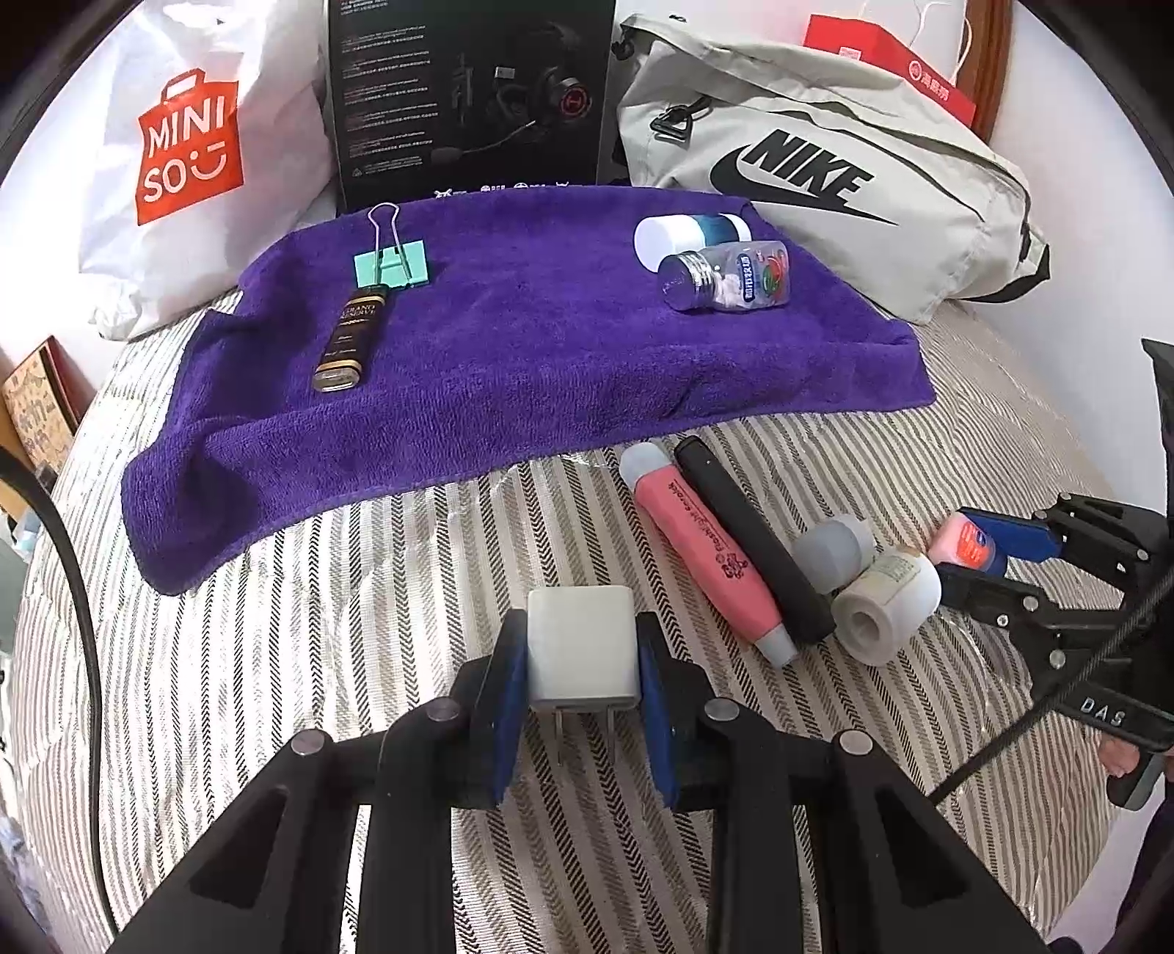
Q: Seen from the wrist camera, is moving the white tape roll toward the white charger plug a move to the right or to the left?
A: Left
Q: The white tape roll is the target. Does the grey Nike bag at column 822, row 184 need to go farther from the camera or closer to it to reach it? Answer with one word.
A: Closer
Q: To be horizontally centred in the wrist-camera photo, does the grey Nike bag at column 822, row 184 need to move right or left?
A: Left
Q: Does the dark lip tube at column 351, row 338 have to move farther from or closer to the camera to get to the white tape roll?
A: Closer
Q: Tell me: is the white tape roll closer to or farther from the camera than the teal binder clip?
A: Closer
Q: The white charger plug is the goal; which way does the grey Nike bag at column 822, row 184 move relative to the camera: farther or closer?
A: Closer
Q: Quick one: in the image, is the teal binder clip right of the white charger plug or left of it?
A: Left
